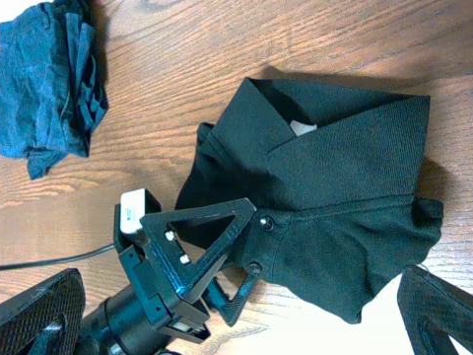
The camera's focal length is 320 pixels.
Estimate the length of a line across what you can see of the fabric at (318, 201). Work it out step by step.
Physical size ≈ 22.2 cm
Endpoints: (184, 185), (442, 216)
Size in the image = √((442 - 184)² + (216 - 185)²) = 260 px
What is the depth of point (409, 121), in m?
0.21
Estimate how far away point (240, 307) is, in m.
0.29
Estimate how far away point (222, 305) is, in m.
0.29
